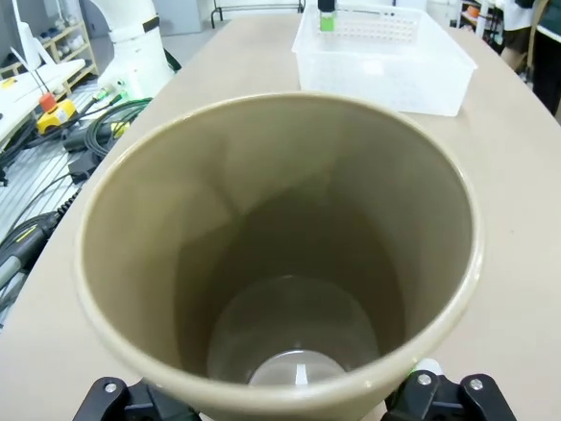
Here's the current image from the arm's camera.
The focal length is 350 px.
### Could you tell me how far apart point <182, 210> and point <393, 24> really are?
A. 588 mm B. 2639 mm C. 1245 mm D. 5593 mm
A

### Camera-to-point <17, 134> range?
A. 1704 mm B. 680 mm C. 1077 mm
B

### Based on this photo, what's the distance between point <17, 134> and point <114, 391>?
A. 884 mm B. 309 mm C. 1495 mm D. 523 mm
A

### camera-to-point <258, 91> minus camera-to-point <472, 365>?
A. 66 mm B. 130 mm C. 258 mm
C

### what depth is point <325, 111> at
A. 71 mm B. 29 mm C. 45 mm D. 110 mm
D

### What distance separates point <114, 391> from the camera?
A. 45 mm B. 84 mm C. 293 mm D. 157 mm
B

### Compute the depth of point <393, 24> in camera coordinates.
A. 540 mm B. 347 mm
A

